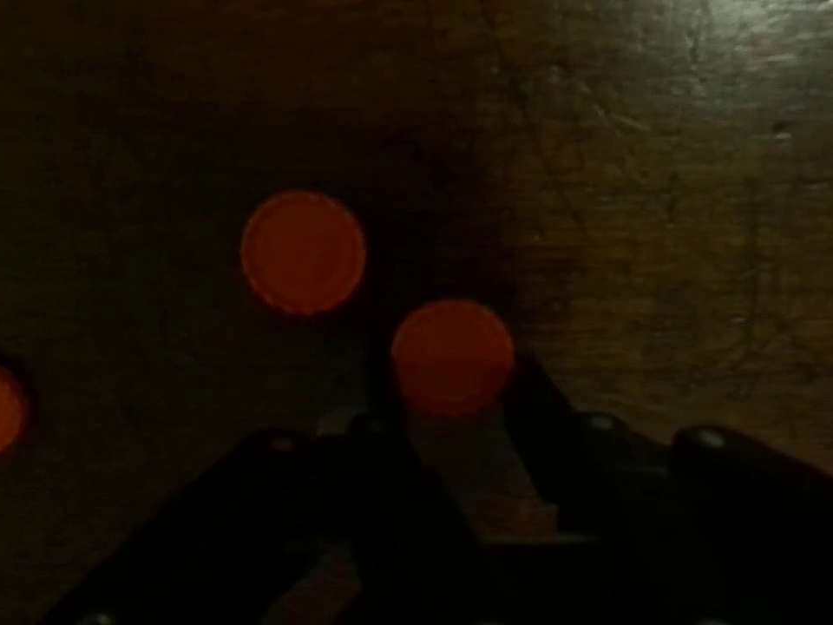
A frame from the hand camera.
true width of the discs at (451, 358) - 0.029 meters
the discs at (451, 358) range from camera - 0.151 meters
